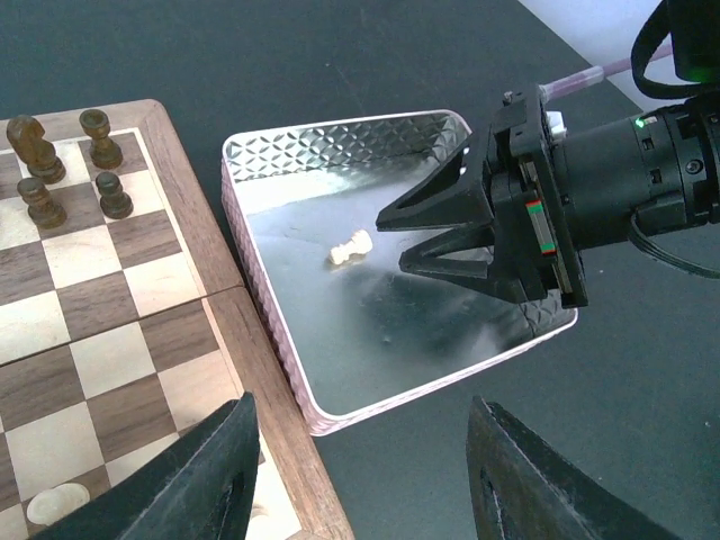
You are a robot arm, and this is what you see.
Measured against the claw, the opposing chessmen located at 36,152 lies left.
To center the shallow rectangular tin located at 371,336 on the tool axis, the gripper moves 0.3 centimetres to the right and 8.0 centimetres down.
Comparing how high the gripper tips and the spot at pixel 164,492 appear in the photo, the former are higher.
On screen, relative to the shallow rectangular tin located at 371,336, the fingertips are lower.
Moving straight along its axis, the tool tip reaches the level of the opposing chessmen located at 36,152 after 14.7 centimetres.
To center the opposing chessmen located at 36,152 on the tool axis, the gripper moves 16.5 centimetres to the left and 3.1 centimetres up.
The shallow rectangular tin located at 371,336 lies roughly 17.3 centimetres from the fingertips.
